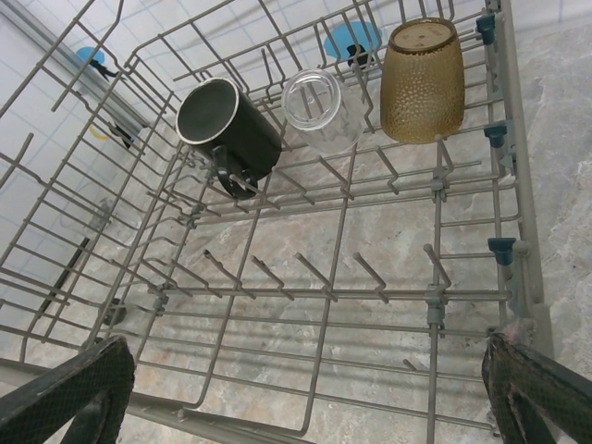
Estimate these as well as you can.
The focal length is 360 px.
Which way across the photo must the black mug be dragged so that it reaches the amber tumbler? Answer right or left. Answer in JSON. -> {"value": "right"}
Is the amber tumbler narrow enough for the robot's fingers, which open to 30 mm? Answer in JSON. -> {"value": false}
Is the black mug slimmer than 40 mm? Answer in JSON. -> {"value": false}
